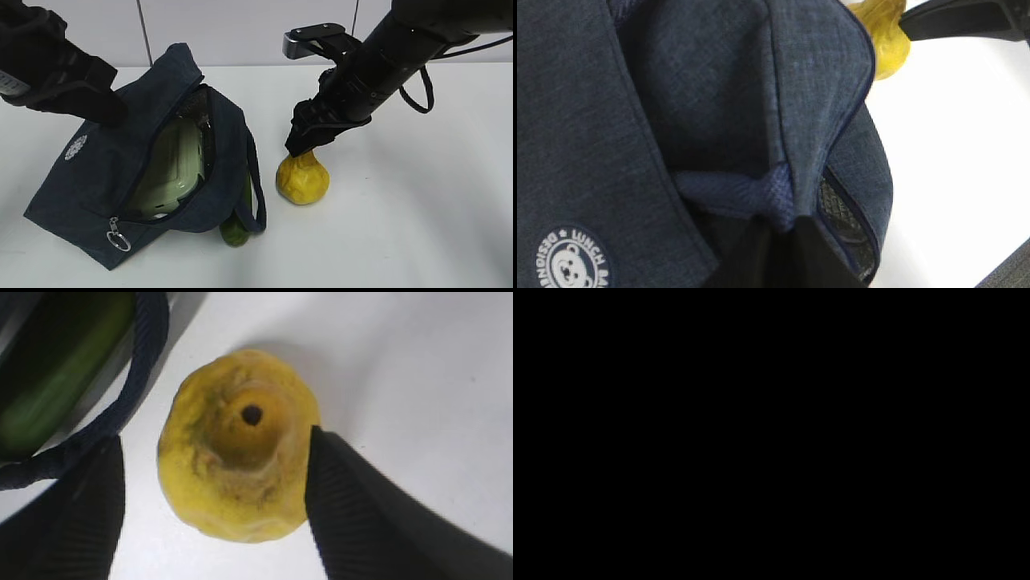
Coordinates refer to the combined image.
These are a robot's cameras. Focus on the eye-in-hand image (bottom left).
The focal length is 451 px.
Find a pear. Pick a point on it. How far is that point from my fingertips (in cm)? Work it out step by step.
Where the fingertips would meet: pixel (216, 465), depth: about 12.1 cm
Pear: pixel (238, 444), depth: about 15.2 cm
Forward = object depth - fingertip depth = 15.2 - 12.1 = 3.1 cm
Right of the fingertips: about 0.7 cm
Down from the fingertips: about -0.1 cm
Total distance = sqrt(forward^2 + right^2 + down^2) = sqrt(3.1^2 + 0.7^2 + (-0.1)^2) = 3.2 cm
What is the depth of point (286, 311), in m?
0.218
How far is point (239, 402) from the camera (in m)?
0.153
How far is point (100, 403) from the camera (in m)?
0.237
